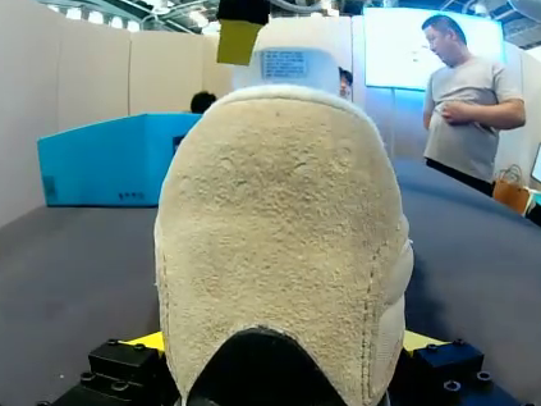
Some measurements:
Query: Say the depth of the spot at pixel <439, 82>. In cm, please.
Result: Roughly 97.6 centimetres.
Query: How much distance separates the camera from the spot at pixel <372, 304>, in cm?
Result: The depth is 6.8 centimetres.
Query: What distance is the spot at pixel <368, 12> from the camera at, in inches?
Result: Roughly 62.2 inches from the viewpoint.
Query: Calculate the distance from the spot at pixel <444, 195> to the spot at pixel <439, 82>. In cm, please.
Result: Looks like 86.6 centimetres.
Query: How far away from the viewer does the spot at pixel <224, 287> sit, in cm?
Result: It's about 7.0 centimetres away.
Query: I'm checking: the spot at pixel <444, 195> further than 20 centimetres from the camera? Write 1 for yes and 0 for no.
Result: 1
